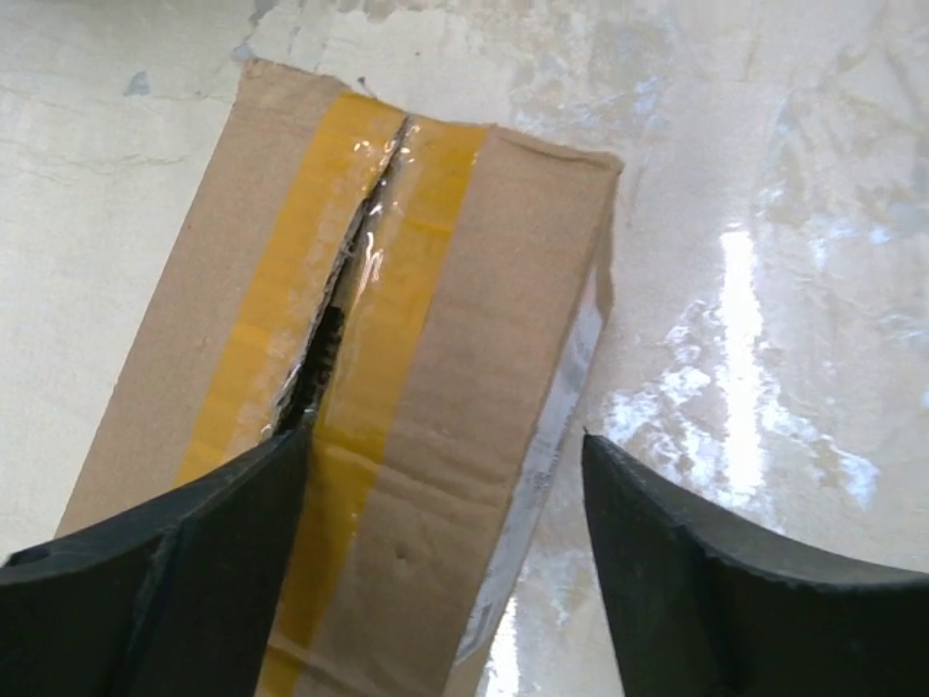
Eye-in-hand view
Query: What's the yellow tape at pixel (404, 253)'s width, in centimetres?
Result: ~1.8 centimetres
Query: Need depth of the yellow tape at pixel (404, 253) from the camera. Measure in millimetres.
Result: ~146 millimetres
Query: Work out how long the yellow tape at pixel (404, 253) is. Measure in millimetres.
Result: ~135 millimetres
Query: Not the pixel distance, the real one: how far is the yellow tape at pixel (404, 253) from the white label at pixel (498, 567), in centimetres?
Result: ~8.4 centimetres
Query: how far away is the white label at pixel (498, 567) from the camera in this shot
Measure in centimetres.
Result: ~14.5 centimetres
